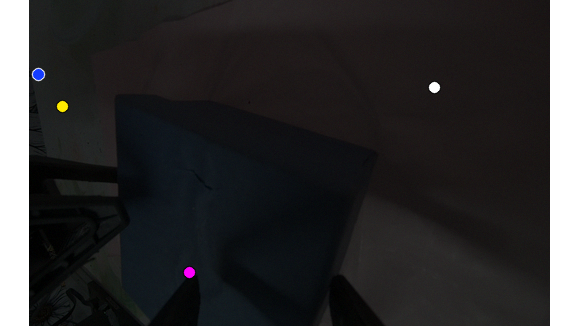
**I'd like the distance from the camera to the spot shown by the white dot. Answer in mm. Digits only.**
113

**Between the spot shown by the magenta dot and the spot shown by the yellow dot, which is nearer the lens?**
spot shown by the magenta dot

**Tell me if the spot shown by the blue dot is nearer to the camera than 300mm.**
No.

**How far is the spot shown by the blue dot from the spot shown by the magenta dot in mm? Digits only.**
539

